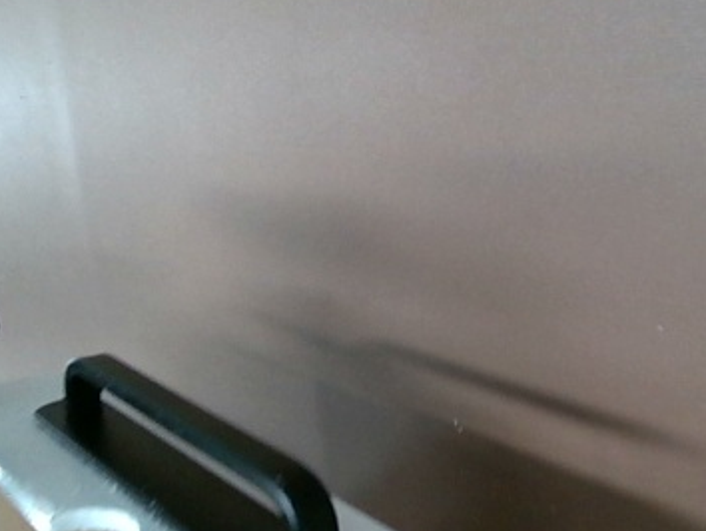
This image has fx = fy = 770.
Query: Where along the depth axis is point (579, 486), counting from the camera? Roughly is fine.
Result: 0.31 metres
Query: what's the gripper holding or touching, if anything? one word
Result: Nothing
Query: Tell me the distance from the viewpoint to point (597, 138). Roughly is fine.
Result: 0.28 metres
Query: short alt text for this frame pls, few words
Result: Black handle beside a dull metallic-looking surface
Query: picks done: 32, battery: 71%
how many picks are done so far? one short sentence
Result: 32 picks are done.
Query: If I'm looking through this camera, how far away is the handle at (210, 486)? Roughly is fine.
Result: 0.28 metres
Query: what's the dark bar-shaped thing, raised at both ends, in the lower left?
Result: It's a black handle.
